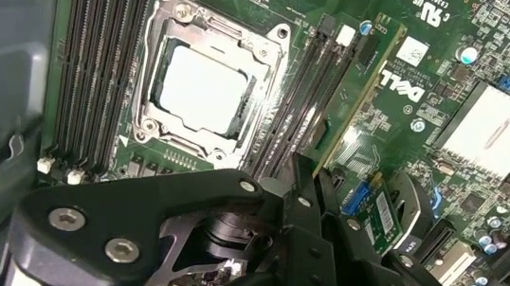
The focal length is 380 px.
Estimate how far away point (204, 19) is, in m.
0.20
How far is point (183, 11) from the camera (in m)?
0.20
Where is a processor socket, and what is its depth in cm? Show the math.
Position in the image: (211, 73)
Endpoints: (182, 150), (226, 18)
Apparent size = √((226 - 182)² + (150 - 18)²) = 139 px
Real size ≈ 8.3 cm
Distance from the camera = focal length · real size / apparent size = 380 · 8.3 / 139 = 22.7 cm
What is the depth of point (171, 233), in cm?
9.4
